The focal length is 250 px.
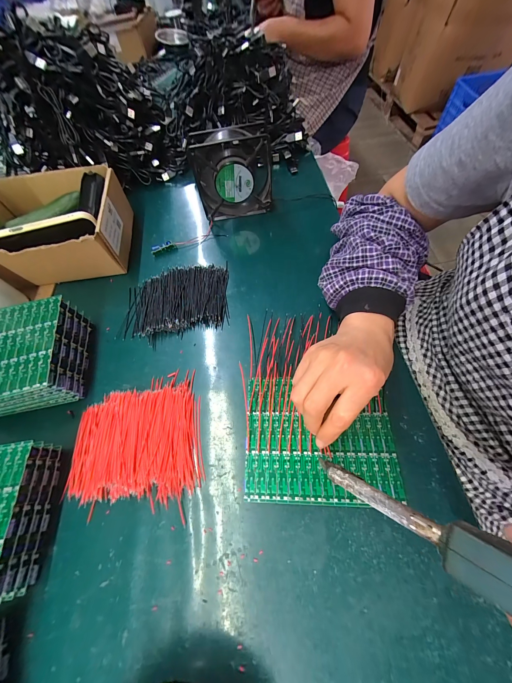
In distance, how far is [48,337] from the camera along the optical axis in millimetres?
291

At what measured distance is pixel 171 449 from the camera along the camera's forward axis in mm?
274

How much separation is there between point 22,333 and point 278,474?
336 millimetres

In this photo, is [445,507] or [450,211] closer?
[445,507]

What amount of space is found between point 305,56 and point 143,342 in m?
0.996

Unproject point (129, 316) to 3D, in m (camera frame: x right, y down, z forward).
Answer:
(-0.190, -0.037, 0.374)

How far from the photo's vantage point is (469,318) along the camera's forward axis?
22.5cm

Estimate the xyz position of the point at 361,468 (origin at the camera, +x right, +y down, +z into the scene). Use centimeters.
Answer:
(10.4, 12.5, 24.5)

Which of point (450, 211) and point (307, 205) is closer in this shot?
point (450, 211)

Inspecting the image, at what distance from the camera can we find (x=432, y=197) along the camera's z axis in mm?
262

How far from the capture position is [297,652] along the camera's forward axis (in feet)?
0.662

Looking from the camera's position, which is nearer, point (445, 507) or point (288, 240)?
point (445, 507)

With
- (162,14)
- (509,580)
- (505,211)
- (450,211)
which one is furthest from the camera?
(162,14)

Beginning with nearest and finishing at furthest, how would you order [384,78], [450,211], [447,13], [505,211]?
1. [505,211]
2. [450,211]
3. [447,13]
4. [384,78]

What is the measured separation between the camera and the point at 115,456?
26.9 cm

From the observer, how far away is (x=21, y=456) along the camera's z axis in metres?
0.246

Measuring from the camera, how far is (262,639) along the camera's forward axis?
208 mm

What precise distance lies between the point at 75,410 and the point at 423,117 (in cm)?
223.2

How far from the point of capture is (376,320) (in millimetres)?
263

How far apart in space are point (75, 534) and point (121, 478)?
7.1 centimetres

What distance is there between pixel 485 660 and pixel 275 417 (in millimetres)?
236

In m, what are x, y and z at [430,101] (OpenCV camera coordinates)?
(1.021, -1.409, 1.462)

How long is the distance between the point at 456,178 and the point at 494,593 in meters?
0.306
